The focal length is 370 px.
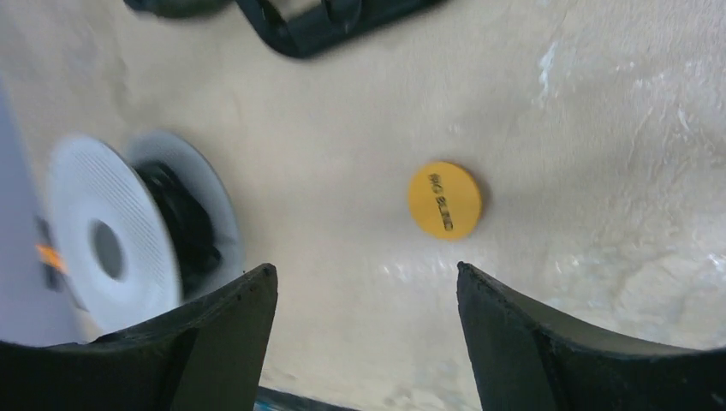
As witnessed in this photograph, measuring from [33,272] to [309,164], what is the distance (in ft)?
1.87

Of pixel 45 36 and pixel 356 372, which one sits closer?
pixel 356 372

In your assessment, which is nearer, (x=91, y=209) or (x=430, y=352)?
(x=430, y=352)

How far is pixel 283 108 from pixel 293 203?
71 mm

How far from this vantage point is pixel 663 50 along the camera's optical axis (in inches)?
6.32

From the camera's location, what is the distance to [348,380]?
0.30m

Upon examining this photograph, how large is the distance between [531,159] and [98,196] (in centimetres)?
33.2

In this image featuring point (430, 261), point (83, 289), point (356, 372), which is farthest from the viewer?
point (83, 289)

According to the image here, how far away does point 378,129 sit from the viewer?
0.24m

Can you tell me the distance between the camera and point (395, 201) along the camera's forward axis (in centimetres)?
24.4

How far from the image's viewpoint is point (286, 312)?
1.057ft

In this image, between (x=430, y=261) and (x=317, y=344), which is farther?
(x=317, y=344)

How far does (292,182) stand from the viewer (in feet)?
0.93

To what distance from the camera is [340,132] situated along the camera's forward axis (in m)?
0.25

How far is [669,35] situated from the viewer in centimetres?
15.8

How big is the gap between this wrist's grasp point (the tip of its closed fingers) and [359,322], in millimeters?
148

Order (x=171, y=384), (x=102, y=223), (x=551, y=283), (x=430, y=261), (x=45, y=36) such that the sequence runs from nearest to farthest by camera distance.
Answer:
1. (x=171, y=384)
2. (x=551, y=283)
3. (x=430, y=261)
4. (x=102, y=223)
5. (x=45, y=36)

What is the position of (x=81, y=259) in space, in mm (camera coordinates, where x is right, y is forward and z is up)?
(-275, 350, -46)

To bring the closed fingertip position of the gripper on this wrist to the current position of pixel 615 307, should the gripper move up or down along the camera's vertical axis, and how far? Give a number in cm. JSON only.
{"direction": "down", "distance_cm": 2.5}

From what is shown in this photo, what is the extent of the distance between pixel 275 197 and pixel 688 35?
0.26 metres

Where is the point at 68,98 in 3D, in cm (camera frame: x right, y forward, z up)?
(-35.0, 42.6, 13.1)

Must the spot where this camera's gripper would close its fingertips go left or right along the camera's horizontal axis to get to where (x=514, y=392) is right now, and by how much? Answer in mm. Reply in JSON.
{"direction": "right", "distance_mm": 37}

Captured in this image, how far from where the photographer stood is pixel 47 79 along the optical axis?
1.440 feet

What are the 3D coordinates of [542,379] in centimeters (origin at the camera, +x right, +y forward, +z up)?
(3.5, 7.5, -3.4)

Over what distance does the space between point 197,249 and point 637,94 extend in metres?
0.32

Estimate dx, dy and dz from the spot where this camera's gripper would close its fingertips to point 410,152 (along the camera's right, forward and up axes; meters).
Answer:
(0.027, 0.082, 0.062)

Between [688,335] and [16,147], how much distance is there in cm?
77.6
